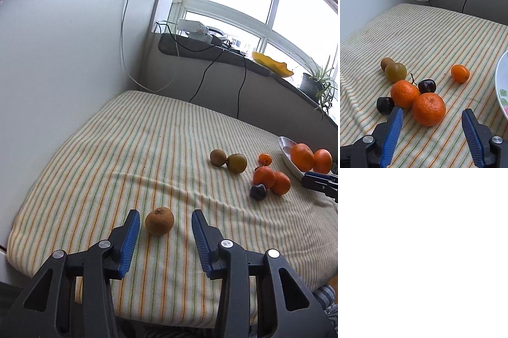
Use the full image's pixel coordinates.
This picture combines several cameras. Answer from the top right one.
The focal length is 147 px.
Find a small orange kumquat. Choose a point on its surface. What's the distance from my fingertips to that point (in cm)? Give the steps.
Where the fingertips would meet: pixel (431, 114), depth: about 12.9 cm
Small orange kumquat: pixel (460, 73), depth: about 19.9 cm
Ahead = object depth - fingertip depth = 19.9 - 12.9 = 7.0 cm
Right of the fingertips: about 4.0 cm
Down from the fingertips: about -3.8 cm
Total distance = sqrt(ahead^2 + right^2 + down^2) = sqrt(7.0^2 + 4.0^2 + (-3.8)^2) = 8.9 cm
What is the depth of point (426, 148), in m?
0.15
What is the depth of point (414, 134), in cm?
16.6
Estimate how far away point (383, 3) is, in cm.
43.3
